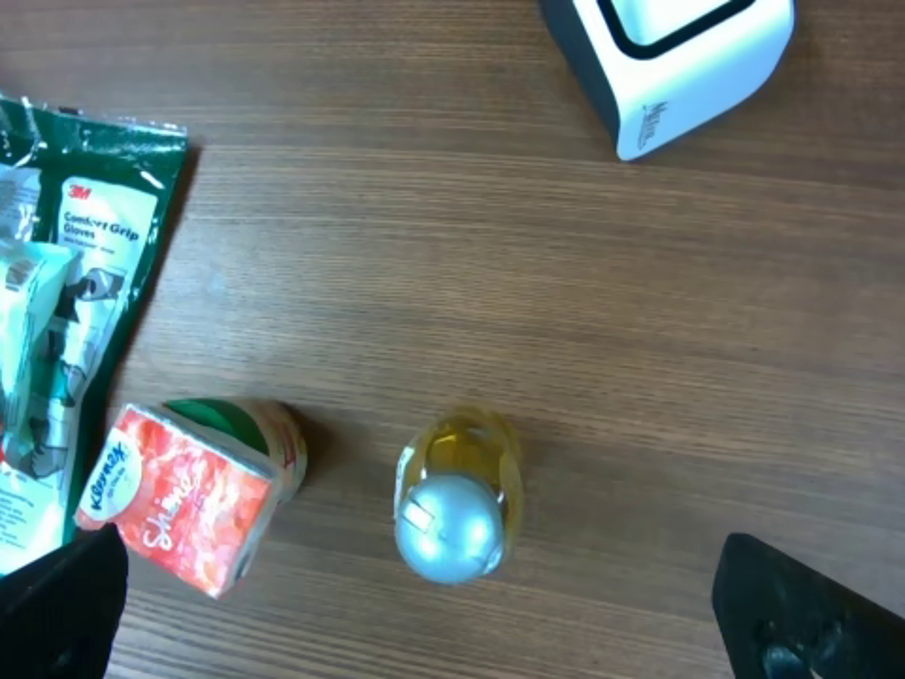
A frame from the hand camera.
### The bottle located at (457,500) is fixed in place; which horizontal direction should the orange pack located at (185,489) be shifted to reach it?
Right.

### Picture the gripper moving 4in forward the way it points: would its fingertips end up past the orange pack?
No.

